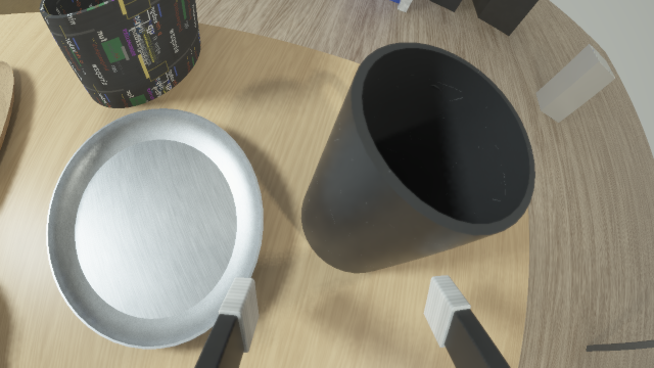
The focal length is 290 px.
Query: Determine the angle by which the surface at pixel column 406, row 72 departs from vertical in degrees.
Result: Roughly 0°
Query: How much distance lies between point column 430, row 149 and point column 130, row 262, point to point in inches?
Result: Roughly 7 inches
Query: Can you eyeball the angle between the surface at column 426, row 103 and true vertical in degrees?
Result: Roughly 0°
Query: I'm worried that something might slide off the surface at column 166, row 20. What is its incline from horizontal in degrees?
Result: Roughly 90°
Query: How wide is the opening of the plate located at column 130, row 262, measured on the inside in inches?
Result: Roughly 5 inches
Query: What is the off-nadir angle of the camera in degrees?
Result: Roughly 25°
